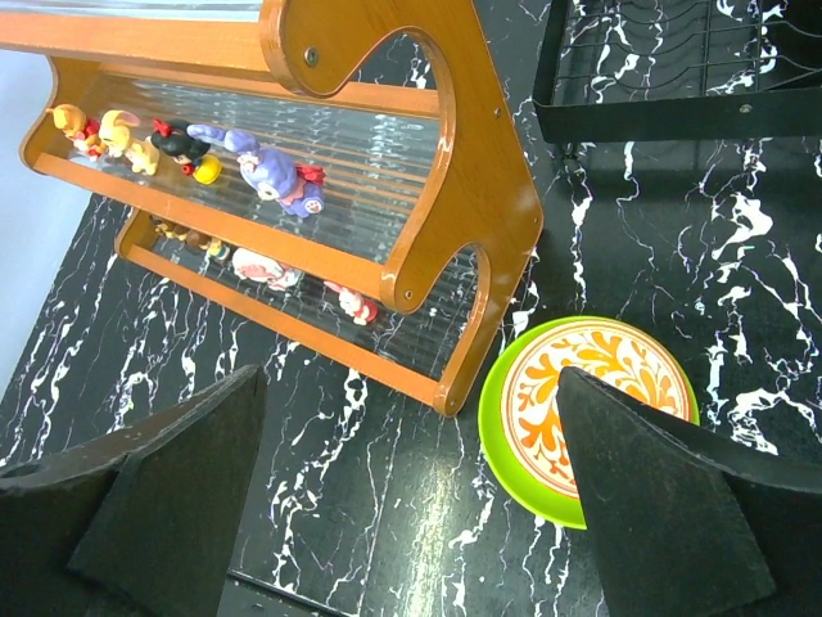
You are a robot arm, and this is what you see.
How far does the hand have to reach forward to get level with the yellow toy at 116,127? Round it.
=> Approx. 0.29 metres
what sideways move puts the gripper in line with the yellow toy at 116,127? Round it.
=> 0.24 metres left
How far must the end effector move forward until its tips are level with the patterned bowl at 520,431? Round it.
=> Approx. 0.08 metres
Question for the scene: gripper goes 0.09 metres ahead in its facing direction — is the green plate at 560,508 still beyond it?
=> Nope
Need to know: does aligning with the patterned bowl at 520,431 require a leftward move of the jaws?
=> Nope
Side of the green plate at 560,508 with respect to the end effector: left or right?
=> Right
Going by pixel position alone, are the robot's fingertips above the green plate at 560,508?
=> Yep
